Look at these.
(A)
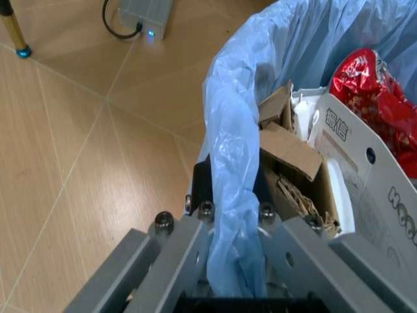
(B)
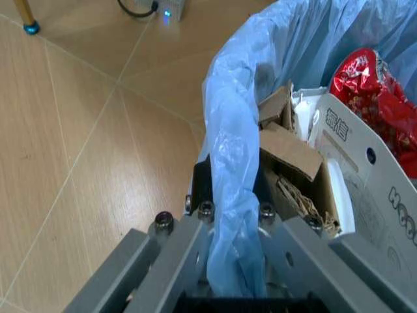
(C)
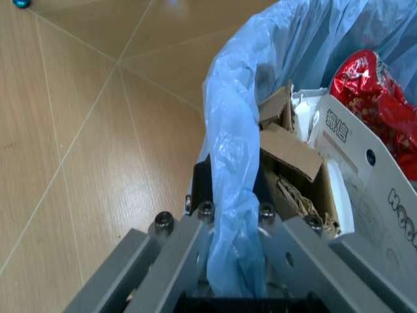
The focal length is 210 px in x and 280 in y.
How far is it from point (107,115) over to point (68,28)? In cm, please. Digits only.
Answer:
19
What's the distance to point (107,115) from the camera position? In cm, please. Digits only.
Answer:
42
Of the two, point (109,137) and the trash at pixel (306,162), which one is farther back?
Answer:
point (109,137)
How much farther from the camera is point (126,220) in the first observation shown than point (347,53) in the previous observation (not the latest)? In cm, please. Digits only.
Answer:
35
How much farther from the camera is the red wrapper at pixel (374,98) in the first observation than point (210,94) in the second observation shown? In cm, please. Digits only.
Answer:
4
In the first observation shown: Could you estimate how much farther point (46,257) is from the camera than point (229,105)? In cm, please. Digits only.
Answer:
36
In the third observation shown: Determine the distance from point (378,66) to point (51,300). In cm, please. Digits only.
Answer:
45
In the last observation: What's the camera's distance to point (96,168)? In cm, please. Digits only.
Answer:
39
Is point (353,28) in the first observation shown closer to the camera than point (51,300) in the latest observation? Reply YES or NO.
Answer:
YES
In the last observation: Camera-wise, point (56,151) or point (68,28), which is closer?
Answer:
point (56,151)
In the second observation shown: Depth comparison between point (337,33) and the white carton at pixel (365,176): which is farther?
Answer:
point (337,33)
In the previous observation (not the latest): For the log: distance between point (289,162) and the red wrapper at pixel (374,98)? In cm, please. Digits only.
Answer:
8
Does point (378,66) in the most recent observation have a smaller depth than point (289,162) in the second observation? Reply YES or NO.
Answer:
NO
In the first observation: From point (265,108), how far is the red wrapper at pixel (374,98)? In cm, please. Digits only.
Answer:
7
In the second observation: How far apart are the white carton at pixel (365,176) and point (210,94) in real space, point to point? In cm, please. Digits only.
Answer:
9
